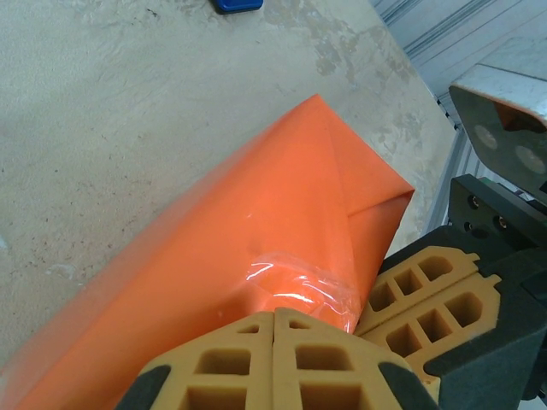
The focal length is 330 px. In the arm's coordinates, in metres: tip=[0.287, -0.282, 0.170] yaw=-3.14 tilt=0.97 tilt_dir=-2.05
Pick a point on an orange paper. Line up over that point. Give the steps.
Orange paper: pixel (289, 225)
Spot straight below the gripper: (137, 325)
Gap right in the image: about 0.007 m
Gap up in the image: about 0.030 m
Image right, in the arm's axes = (cos(yaw), sin(yaw)) = (cos(-3.14), sin(-3.14)) = (-1.000, -0.002)
Image up, in the arm's axes = (-sin(yaw), cos(yaw)) = (0.002, -1.000)
Move = gap right * image right + gap up * image up = 0.007 * (-1.000, -0.002) + 0.030 * (0.002, -1.000) = (-0.007, -0.030) m
Goal = tip + move = (0.287, -0.282) + (-0.007, -0.030) = (0.280, -0.312) m
Distance to move = sqrt((-0.007)^2 + (-0.030)^2) = 0.031 m
Lined up before the move (within 0.02 m)? 0.031 >= 0.02, so no
